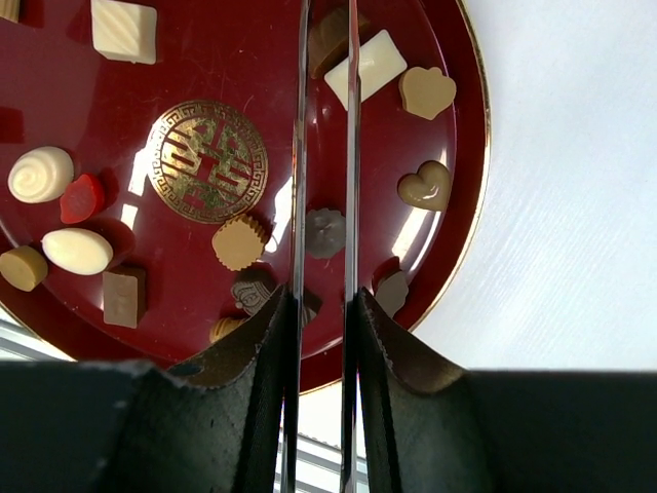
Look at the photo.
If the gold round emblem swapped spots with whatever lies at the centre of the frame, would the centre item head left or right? Left
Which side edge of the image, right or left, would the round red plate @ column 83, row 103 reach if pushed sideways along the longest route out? Right
